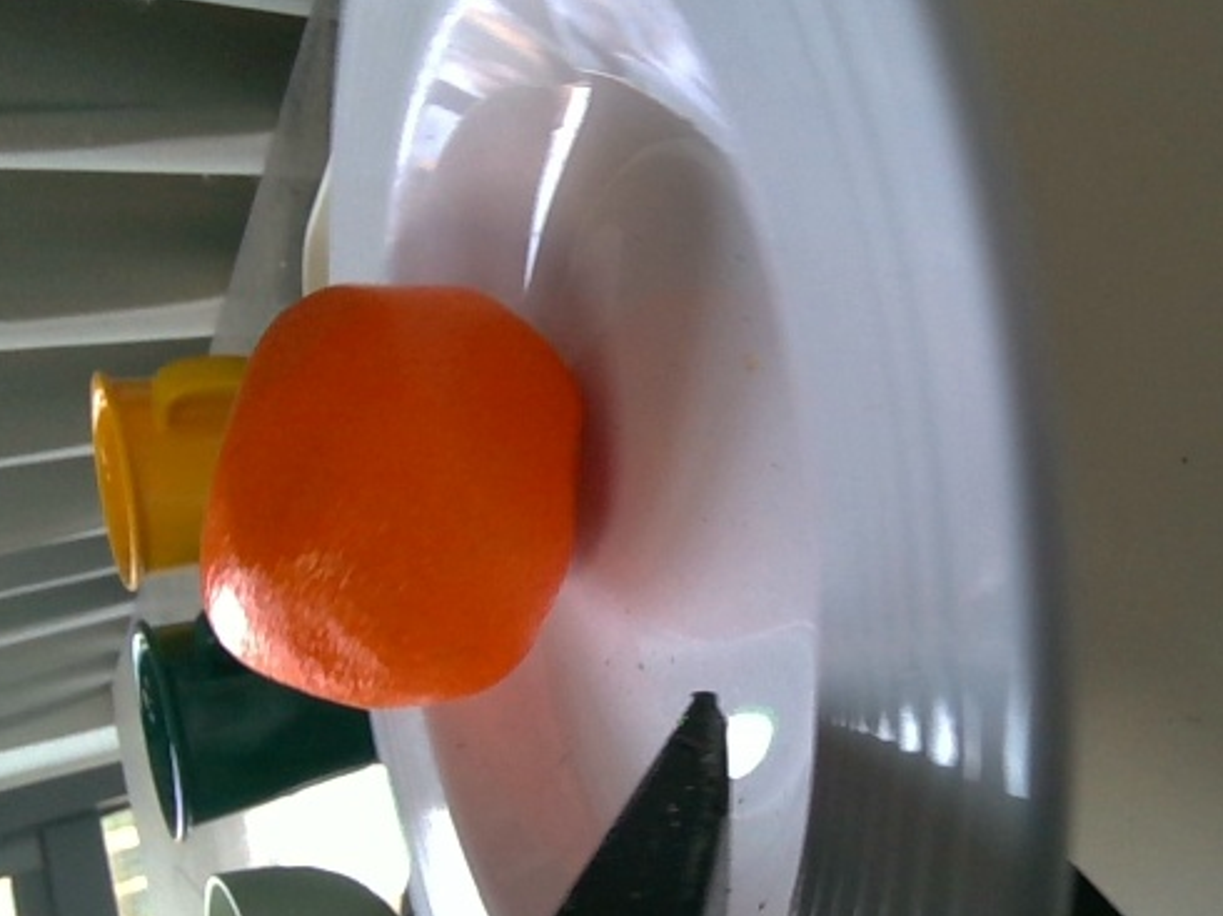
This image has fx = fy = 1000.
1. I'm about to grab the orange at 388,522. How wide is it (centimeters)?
5.2
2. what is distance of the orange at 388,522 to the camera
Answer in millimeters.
138
